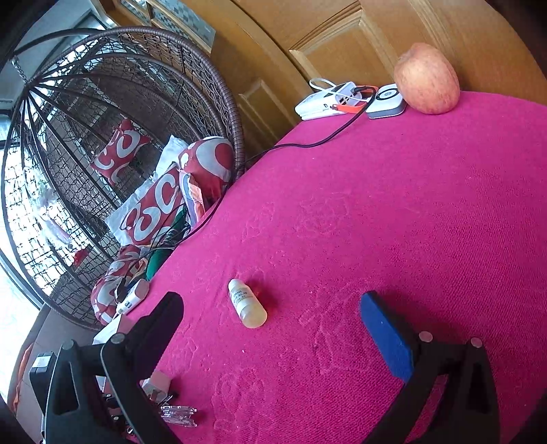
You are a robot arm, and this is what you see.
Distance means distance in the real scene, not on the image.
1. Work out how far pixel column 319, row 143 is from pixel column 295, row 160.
They're about 4.7 centimetres apart.
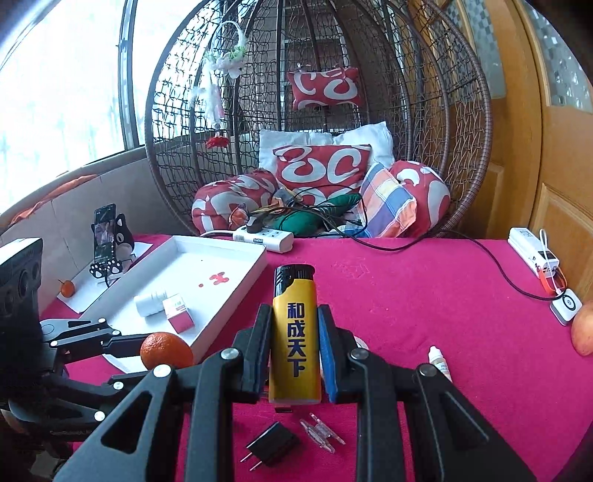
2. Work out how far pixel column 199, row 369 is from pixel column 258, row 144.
They're about 101.3 centimetres apart.
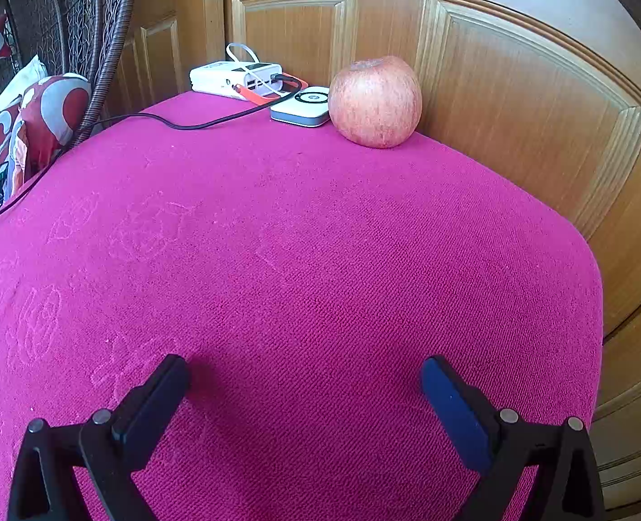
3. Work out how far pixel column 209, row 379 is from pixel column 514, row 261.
They're about 19.0 centimetres apart.
